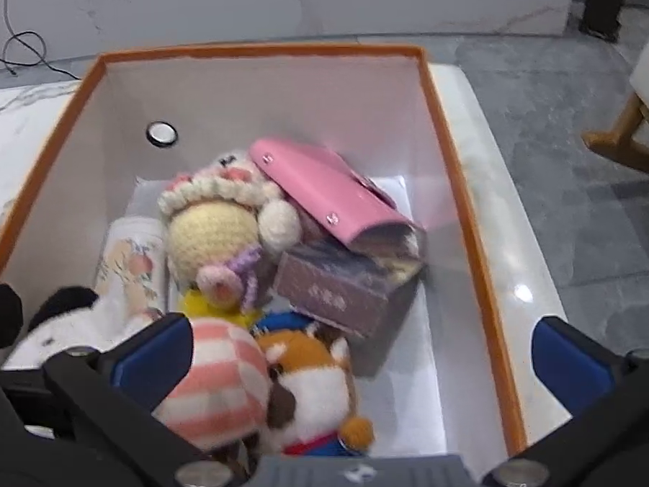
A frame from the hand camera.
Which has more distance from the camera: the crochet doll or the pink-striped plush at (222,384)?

crochet doll

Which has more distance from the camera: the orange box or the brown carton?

orange box

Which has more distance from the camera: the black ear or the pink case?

pink case

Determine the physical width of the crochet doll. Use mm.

83

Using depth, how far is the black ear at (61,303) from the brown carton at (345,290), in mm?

133

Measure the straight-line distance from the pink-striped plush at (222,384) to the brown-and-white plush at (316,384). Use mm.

49

